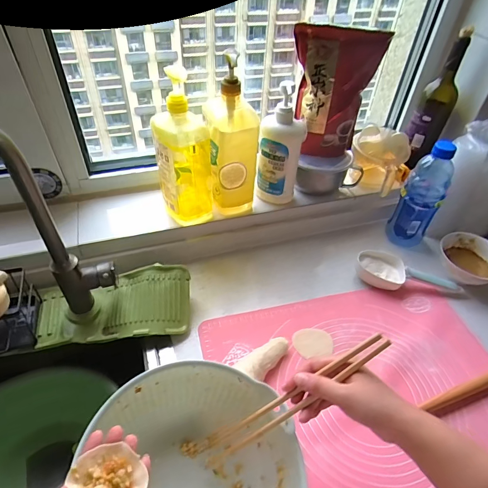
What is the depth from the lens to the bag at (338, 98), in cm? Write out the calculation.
Opposite edges: (335, 25), (335, 157)
Actual size across the view ≈ 26.2 cm
Apparent size = 157 − 25 = 132 px
Focal length ≈ 350 px
Depth = focal length × actual size ÷ apparent size = 350 × 26.2 ÷ 132 = 69.5 cm
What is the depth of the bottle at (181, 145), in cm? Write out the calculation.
Opposite edges: (169, 65), (196, 223)
Actual size across the view ≈ 29.4 cm
Apparent size = √((196 − 169)² + (223 − 65)²) = 160 px
Depth = focal length × actual size ÷ apparent size = 350 × 29.4 ÷ 160 = 64.3 cm
